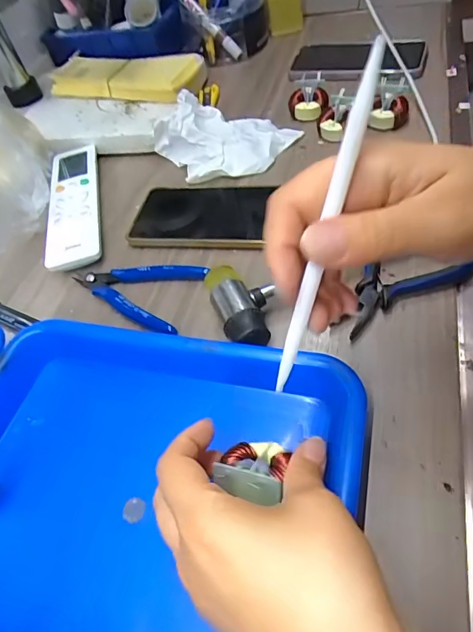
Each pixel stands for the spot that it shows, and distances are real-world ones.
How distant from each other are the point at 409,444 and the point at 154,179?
0.355 m

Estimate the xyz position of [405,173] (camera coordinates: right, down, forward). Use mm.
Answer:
(63, -53, 162)

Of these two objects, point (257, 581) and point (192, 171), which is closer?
point (257, 581)

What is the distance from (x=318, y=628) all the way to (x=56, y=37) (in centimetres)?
74.5

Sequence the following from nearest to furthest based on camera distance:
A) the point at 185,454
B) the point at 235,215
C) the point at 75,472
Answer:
the point at 185,454, the point at 75,472, the point at 235,215

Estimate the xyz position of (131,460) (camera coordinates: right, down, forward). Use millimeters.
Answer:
(-69, 94, 283)

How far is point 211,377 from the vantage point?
0.961 feet

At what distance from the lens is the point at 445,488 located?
23.7 cm

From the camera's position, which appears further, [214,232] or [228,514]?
[214,232]

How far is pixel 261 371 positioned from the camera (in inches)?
10.94

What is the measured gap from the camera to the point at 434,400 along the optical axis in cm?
26.9

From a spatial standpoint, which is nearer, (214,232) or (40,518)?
(40,518)

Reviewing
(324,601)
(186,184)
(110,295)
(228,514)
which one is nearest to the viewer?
(324,601)

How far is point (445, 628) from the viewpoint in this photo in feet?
0.689

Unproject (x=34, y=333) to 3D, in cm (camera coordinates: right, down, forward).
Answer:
(-14.6, 1.3, 31.4)

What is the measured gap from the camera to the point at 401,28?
0.621m

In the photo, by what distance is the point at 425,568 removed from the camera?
233 millimetres

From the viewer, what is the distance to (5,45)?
0.538 metres

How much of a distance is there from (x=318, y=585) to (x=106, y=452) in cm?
17.8

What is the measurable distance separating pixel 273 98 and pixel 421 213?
51.7 centimetres

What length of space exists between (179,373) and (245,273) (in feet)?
0.393

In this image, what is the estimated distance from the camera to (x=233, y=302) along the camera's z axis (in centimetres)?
30.3

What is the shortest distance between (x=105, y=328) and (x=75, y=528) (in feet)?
0.416
